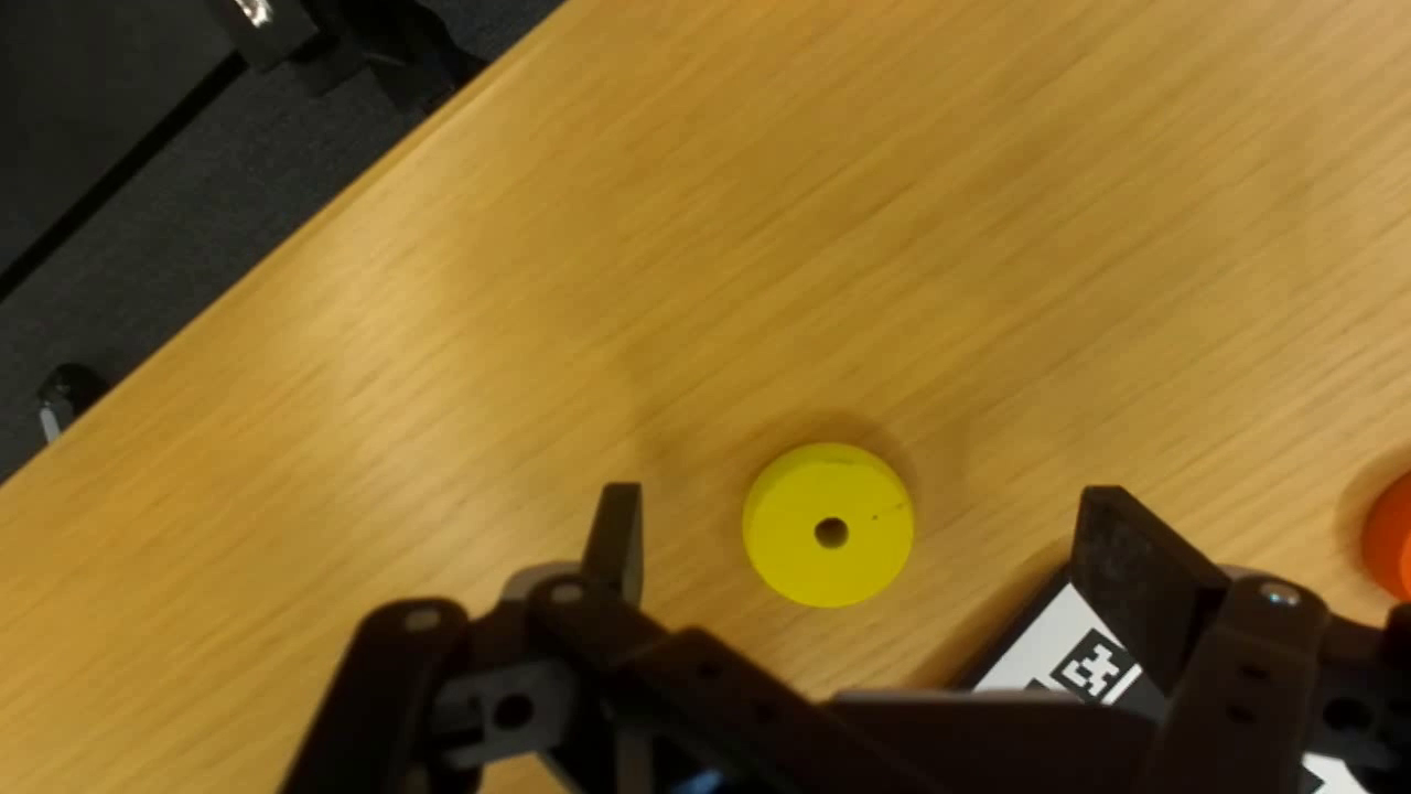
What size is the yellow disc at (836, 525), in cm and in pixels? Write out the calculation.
Real span ≈ 3.7 cm
Edges: (742, 525), (914, 525)
Apparent span = 914 − 742 = 172 px
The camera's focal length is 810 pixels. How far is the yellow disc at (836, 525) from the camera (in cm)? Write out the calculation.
Distance = focal length × real span ÷ apparent span = 810 × 3.7 ÷ 172 = 17.4 cm
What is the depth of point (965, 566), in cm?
18.4
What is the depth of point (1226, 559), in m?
0.185
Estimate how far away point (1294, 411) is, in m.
0.174
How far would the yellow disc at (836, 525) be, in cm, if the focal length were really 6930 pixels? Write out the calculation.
Distance = focal length × real span ÷ apparent span = 6930 × 3.7 ÷ 172 = 149.1 cm
